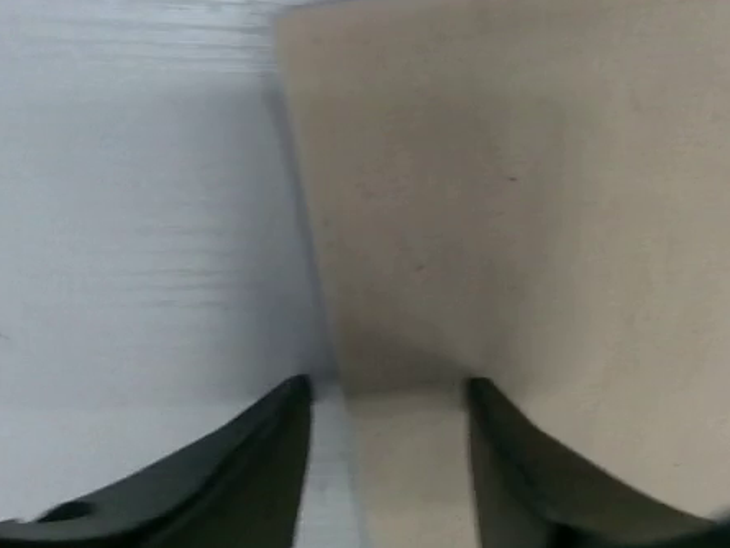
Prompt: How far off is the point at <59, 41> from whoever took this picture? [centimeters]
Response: Around 11.9 centimeters

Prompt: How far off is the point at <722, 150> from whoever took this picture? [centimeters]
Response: Around 12.5 centimeters

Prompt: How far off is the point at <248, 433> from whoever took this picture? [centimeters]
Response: Around 10.4 centimeters

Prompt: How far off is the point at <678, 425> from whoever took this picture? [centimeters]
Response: Around 15.7 centimeters

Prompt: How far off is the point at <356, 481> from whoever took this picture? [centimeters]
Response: Around 16.5 centimeters

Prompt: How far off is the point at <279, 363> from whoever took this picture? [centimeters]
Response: Around 14.9 centimeters

